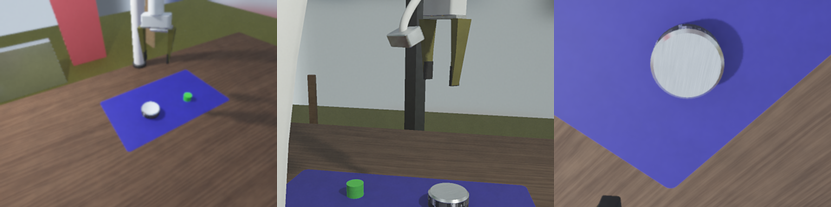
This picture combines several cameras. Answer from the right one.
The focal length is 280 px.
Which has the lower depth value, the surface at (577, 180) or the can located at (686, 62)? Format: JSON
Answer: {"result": "can located at (686, 62)"}
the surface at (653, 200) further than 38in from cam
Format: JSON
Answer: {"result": false}
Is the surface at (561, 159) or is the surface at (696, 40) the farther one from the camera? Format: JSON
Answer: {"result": "surface at (561, 159)"}
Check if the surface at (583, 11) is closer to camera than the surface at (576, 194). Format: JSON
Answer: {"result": true}
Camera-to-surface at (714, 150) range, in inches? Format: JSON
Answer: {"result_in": 16.2}
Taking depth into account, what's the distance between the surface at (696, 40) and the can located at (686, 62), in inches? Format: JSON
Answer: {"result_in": 1.0}
